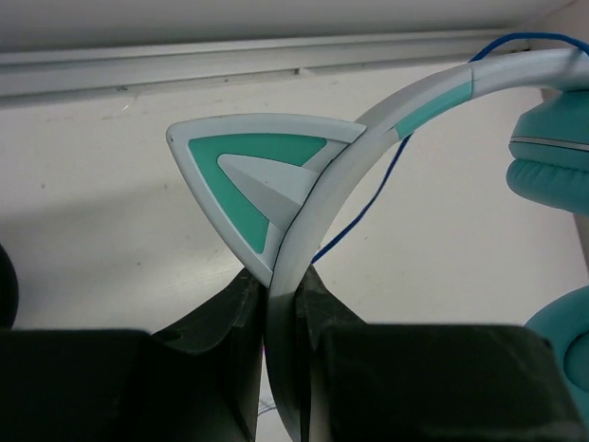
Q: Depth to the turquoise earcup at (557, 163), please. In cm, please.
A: It's about 12 cm away.
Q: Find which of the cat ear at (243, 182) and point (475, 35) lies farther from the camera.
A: The farther one is point (475, 35).
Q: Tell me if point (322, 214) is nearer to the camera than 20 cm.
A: yes
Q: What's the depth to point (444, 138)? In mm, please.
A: The camera is 556 mm from point (444, 138).
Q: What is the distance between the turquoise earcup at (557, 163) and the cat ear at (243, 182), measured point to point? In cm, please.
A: approx 10 cm
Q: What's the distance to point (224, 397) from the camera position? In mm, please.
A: Estimated at 65 mm.
